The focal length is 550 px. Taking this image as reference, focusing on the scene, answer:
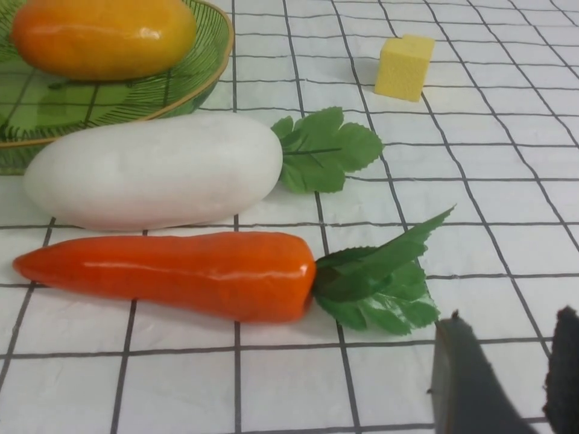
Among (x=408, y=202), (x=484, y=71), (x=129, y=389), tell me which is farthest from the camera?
(x=484, y=71)

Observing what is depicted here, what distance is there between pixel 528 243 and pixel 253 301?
0.561 ft

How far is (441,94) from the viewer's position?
1.417 feet

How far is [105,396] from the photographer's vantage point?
0.768ft

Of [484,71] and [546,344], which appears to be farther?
[484,71]

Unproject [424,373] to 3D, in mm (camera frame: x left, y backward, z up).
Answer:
(-61, -246, -71)

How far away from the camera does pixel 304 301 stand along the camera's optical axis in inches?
9.94

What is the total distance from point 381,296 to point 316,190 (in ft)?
0.321

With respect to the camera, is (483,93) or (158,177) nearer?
(158,177)

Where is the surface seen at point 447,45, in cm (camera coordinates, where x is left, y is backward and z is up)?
(-14.2, -49.3, 15.4)

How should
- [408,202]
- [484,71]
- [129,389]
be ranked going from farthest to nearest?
[484,71] > [408,202] > [129,389]

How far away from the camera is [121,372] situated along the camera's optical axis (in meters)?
0.243

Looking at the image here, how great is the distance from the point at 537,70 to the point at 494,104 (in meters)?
0.075

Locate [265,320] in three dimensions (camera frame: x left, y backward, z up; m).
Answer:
(0.011, -0.251, -0.048)

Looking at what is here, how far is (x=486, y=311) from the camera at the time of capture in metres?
0.277

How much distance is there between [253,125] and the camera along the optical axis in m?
0.296

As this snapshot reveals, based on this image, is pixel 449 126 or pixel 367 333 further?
pixel 449 126

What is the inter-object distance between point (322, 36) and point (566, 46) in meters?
0.223

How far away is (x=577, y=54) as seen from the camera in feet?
1.606

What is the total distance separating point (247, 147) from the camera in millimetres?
285

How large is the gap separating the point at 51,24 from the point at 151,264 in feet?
0.681

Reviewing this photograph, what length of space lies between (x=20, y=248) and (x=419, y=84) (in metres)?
0.292

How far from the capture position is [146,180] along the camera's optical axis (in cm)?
27.2
